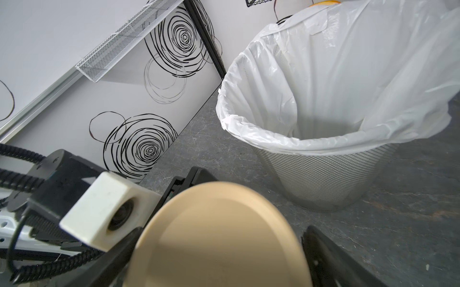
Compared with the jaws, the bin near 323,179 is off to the right.
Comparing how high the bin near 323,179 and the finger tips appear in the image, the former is higher.
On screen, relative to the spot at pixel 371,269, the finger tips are higher.
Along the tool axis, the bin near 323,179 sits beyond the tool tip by 0.12 meters.
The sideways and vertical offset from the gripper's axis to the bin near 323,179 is 0.13 meters to the right and 0.05 meters down.
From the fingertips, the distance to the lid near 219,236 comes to 0.02 meters.
